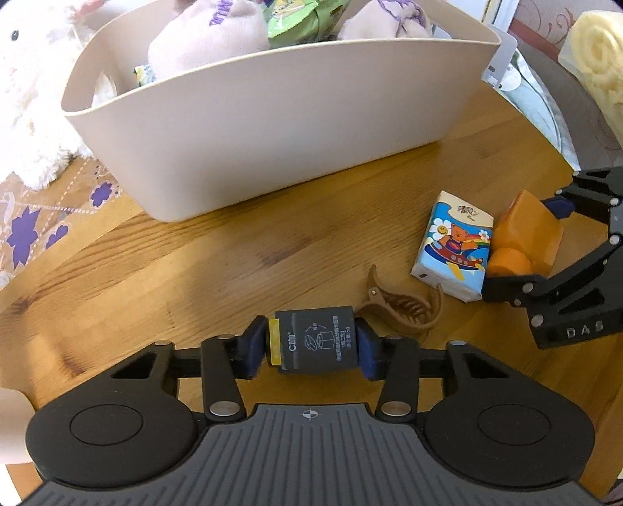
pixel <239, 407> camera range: 6 centimeters.
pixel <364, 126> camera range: 18 centimeters.
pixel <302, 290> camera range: 20 centimeters.
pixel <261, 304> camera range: 19 centimeters.
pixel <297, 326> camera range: 13 centimeters.
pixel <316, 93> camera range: 13 centimeters.
